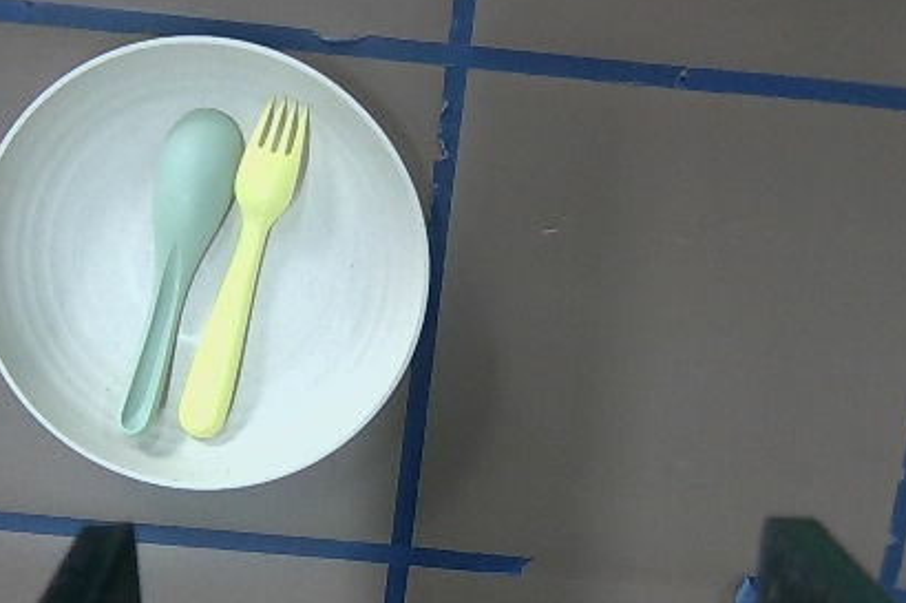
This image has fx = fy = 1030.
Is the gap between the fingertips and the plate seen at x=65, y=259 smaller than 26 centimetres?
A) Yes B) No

B

